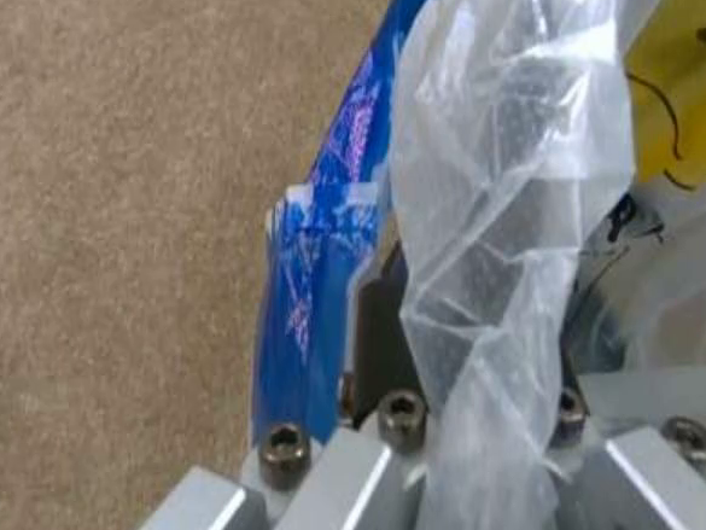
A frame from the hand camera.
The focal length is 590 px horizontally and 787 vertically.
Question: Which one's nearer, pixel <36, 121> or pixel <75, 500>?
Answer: Pixel <75, 500>

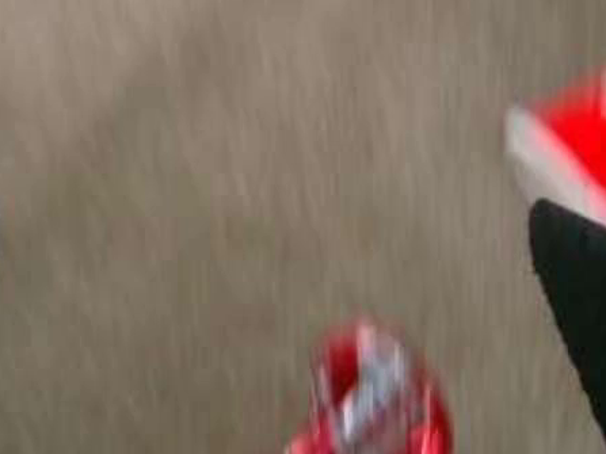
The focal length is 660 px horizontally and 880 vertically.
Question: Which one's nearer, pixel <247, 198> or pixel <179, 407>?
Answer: Pixel <179, 407>

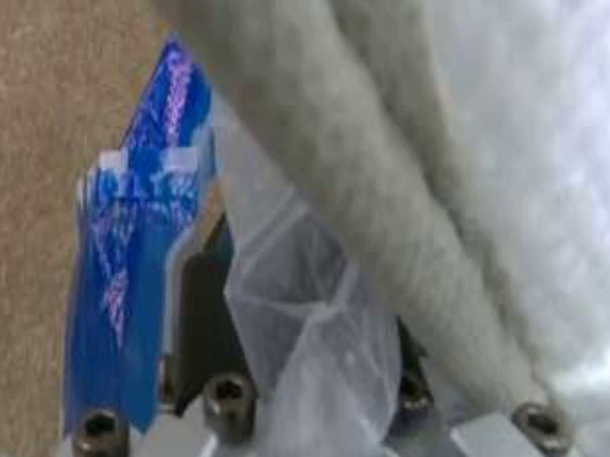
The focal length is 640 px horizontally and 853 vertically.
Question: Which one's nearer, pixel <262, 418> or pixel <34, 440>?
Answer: Pixel <262, 418>

